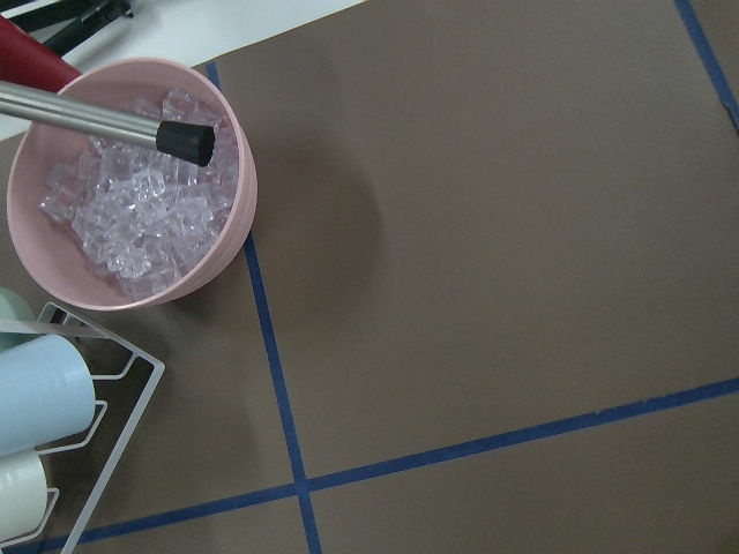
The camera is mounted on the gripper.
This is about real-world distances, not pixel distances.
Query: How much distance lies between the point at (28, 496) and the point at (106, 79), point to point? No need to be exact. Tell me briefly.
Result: I get 31 cm.
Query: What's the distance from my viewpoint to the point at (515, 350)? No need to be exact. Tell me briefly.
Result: Depth: 41 cm.
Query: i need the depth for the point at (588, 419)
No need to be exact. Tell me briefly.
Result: I'd estimate 39 cm.
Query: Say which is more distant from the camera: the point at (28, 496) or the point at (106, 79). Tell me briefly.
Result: It's the point at (106, 79).
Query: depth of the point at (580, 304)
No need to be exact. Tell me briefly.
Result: 40 cm.
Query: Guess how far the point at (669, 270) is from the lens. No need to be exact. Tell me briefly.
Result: 40 cm or so.
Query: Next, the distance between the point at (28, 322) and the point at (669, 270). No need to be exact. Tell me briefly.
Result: About 47 cm apart.
